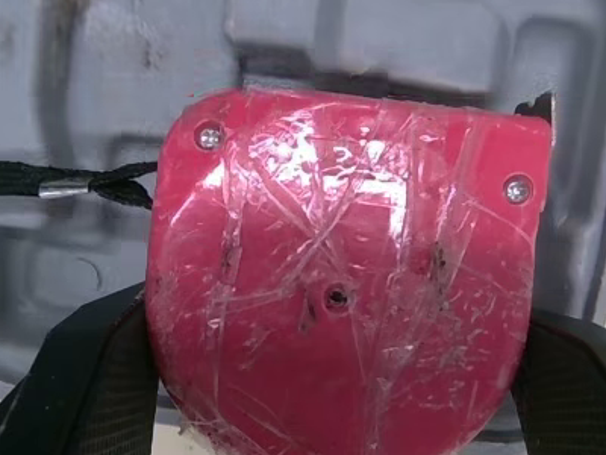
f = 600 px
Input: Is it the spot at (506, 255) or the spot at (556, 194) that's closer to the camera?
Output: spot at (506, 255)
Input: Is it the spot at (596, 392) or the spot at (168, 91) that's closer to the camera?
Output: spot at (596, 392)
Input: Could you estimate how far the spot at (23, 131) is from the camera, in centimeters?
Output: 10.1
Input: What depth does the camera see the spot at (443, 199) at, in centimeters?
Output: 8.5
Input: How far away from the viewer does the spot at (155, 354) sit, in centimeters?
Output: 8.6
